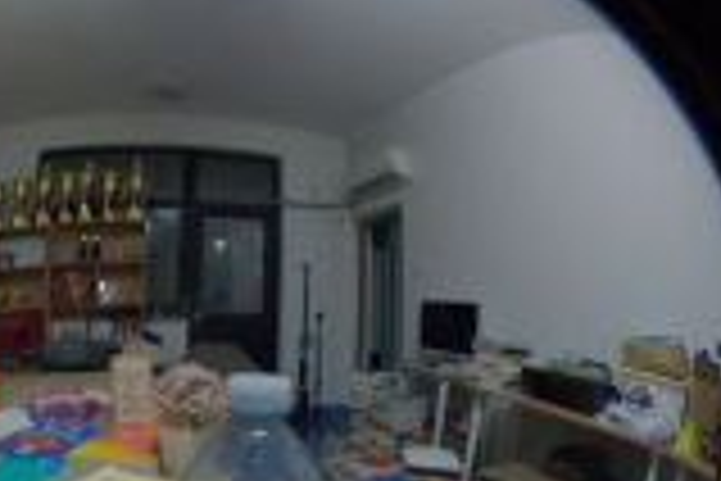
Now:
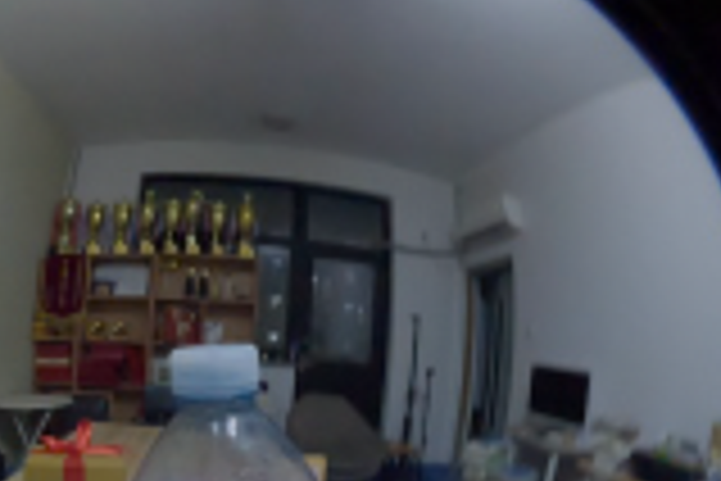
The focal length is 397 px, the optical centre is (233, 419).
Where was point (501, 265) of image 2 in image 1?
[390, 213]
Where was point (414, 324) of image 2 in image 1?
[305, 273]
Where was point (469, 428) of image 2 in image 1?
[366, 368]
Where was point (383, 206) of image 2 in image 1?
[272, 164]
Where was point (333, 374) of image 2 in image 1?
[226, 325]
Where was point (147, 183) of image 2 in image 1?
[45, 159]
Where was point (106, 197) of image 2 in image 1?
[7, 175]
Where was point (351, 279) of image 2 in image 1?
[241, 234]
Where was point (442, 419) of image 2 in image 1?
[338, 363]
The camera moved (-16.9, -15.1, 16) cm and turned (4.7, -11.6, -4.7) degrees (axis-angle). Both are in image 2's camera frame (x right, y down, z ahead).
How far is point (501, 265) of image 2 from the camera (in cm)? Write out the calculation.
Match in image 1: (390, 213)
Lens distortion: too large to triangulate
Depth ≈ 270.3 cm
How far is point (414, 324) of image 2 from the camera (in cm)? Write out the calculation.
Match in image 1: (305, 273)
Lens distortion: too large to triangulate
Depth ≈ 341.0 cm
